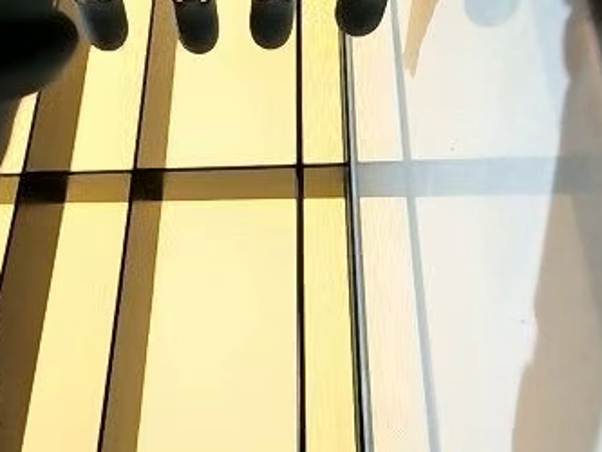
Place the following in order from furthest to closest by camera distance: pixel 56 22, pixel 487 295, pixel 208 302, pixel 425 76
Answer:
pixel 208 302 → pixel 425 76 → pixel 487 295 → pixel 56 22

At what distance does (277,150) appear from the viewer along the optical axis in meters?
0.708

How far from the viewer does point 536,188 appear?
0.302ft

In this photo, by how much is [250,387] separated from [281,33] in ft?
1.714

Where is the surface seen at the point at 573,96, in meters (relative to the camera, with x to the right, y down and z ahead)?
(0.032, -0.016, 0.074)

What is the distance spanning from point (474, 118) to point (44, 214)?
678 millimetres

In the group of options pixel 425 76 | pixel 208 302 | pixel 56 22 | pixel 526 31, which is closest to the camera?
pixel 56 22

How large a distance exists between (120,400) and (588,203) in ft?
2.091

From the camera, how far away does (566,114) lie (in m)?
0.077

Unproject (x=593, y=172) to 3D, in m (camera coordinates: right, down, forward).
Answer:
(0.034, -0.007, 0.075)

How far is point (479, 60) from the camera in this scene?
0.378 feet

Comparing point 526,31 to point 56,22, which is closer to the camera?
point 56,22

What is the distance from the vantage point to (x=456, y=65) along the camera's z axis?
13.7cm

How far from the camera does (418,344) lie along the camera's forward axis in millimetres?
201

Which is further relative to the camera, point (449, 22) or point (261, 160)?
point (261, 160)

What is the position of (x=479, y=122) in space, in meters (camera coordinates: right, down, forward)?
(0.035, -0.021, 0.120)

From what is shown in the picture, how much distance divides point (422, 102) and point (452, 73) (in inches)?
1.61

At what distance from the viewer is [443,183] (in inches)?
6.20

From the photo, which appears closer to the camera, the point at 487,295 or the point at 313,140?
the point at 487,295

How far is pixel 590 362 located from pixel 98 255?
0.663 metres

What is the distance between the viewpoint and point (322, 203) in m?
0.702

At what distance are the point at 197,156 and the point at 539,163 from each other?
0.646m

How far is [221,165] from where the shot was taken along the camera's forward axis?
705 millimetres
